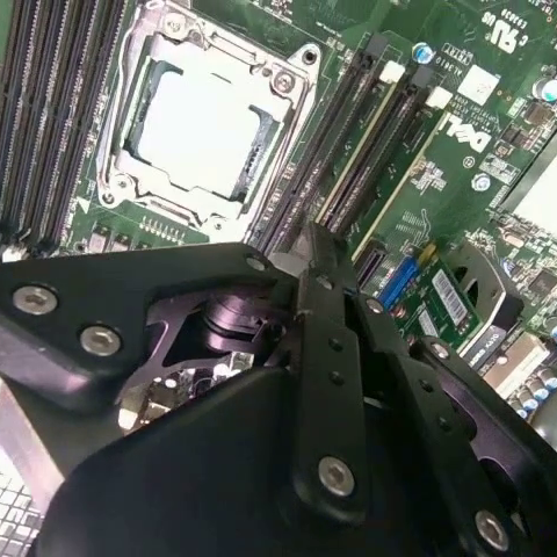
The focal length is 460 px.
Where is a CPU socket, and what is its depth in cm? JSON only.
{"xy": [210, 110], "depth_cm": 18.7}
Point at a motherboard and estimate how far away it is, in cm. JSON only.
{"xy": [475, 139], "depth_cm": 19.7}
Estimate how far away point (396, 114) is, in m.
0.189
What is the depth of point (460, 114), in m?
0.192
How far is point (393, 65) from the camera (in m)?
0.167
